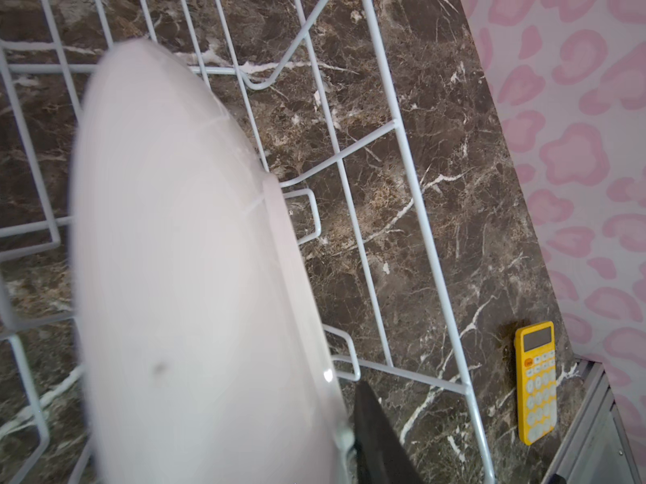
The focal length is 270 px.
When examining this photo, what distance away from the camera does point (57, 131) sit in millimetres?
167

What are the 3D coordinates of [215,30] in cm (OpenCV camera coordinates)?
(-8.8, -16.3, 22.1)

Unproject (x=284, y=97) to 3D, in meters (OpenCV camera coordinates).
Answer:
(-0.035, -0.122, 0.244)

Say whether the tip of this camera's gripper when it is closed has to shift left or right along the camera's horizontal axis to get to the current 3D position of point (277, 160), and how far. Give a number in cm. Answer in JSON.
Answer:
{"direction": "left", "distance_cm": 3.8}

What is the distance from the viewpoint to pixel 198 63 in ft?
0.694

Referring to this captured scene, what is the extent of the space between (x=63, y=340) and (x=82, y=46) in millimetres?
178

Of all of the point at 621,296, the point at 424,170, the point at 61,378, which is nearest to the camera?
the point at 61,378

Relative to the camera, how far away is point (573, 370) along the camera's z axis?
1.465 ft

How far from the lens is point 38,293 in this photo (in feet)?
0.514

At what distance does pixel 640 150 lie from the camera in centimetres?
36.8

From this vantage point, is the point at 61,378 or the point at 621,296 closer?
the point at 61,378

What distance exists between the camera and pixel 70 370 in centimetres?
16.0

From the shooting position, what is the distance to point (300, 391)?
69 millimetres

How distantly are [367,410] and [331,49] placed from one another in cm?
30.1

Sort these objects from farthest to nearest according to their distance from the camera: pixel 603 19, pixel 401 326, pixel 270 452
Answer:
pixel 603 19, pixel 401 326, pixel 270 452

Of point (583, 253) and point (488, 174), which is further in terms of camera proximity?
point (583, 253)

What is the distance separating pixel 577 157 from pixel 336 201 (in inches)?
16.39

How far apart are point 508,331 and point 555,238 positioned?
223 mm

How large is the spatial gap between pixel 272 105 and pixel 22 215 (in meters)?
0.183

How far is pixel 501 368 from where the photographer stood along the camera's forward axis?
35.8 centimetres

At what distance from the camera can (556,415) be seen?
389 millimetres

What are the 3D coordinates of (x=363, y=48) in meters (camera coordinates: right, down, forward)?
(0.044, -0.197, 0.295)

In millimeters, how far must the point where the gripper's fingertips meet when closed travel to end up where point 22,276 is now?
184

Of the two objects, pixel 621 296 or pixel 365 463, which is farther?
pixel 621 296

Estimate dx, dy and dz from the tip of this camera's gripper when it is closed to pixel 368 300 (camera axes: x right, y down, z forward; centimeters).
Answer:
(4.7, 0.3, 17.3)

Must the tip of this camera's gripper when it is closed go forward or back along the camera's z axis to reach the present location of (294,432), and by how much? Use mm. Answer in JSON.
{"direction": "back", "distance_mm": 28}

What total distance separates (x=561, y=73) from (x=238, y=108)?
18.31 inches
